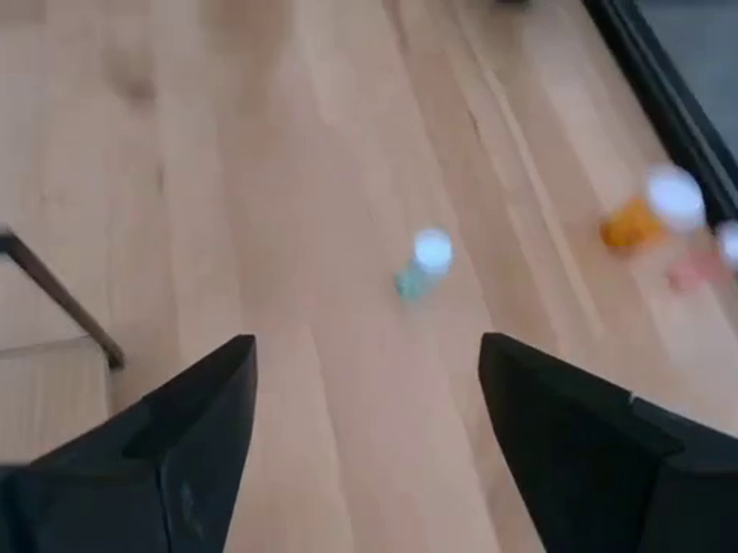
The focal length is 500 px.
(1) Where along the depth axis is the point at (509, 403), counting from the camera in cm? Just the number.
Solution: 9.4
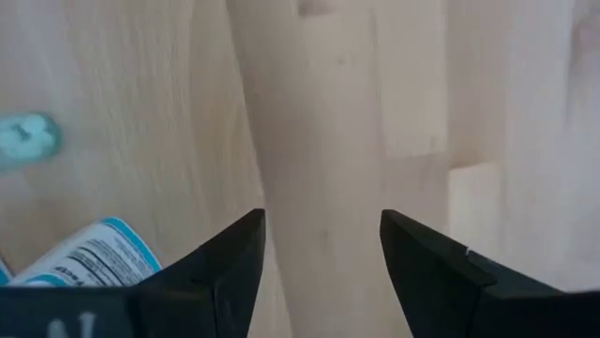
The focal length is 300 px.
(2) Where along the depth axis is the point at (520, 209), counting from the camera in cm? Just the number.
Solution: 24.2
